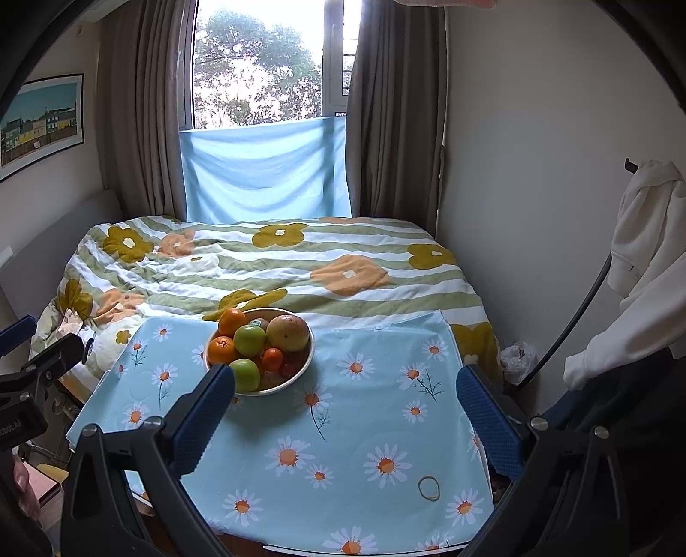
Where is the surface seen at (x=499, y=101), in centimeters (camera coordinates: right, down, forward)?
(62.9, -77.2, 71.1)

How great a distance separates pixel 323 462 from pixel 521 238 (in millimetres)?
921

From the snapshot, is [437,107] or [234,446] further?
[437,107]

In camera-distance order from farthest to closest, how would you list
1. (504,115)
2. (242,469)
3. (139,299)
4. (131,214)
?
(131,214), (139,299), (504,115), (242,469)

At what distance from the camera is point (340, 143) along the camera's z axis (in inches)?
56.09

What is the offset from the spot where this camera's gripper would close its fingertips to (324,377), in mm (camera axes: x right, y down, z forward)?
(-32, 104, 290)

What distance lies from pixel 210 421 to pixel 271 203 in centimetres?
167.5

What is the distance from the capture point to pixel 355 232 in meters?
1.259

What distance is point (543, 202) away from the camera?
0.636m

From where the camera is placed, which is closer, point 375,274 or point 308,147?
point 375,274

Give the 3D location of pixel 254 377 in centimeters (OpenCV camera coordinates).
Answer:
(-12.9, 12.2, 35.1)

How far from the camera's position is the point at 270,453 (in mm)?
307

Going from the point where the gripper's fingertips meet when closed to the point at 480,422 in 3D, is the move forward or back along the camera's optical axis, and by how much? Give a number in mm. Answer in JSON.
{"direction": "back", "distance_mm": 41}

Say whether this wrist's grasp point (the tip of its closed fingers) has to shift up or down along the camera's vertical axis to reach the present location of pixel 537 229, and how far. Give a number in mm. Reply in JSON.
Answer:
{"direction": "up", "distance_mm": 247}

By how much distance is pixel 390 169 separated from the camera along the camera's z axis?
139.9cm

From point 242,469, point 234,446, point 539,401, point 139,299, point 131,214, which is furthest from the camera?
point 131,214

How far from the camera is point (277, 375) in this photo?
41.0cm

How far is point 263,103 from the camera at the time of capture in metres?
1.253

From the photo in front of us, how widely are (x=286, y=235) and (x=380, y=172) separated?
0.665 meters

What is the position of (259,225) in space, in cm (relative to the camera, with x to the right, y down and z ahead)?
(-44.5, -35.5, 131.1)

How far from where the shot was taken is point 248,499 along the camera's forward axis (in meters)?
0.246

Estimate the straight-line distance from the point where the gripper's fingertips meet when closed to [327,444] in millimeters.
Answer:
262

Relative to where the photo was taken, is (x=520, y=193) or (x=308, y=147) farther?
(x=308, y=147)

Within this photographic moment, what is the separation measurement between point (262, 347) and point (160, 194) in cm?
155.5

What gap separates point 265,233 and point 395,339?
959mm

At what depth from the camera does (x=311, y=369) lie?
0.433 metres

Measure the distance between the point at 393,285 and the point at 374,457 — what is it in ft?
2.225
